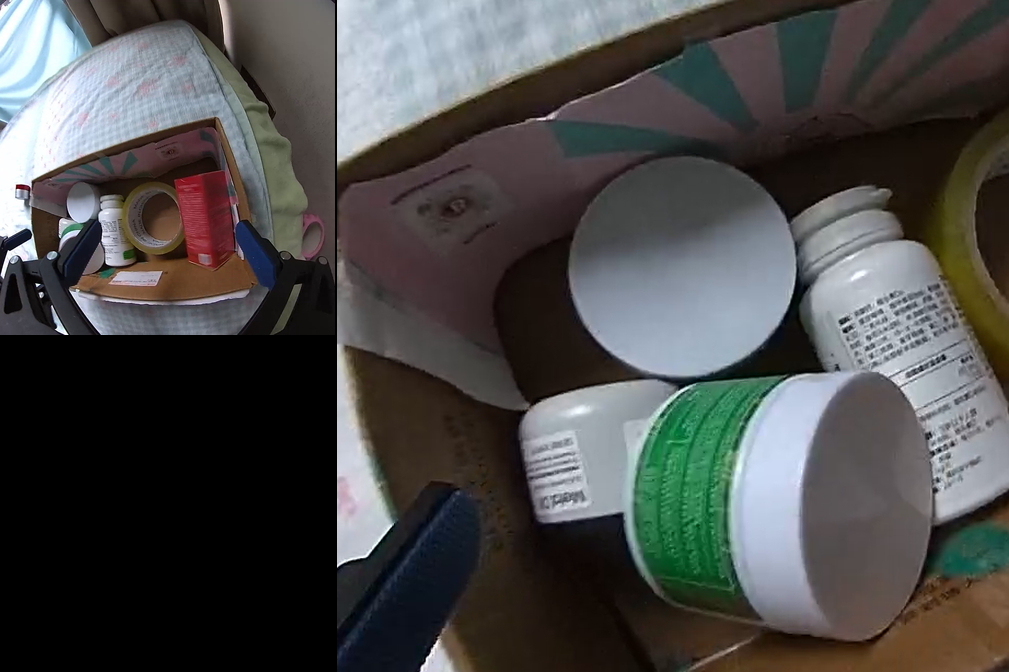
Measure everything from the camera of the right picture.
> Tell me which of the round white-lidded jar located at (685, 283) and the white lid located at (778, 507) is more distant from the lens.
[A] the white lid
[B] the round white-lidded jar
[B]
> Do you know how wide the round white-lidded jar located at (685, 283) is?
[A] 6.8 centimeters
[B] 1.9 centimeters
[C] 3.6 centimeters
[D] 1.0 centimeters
[A]
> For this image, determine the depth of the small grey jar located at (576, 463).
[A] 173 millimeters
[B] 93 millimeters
[A]
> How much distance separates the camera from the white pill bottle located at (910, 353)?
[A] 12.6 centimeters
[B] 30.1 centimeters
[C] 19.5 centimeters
[C]
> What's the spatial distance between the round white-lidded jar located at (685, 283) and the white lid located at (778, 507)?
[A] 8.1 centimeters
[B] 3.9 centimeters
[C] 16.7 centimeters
[A]
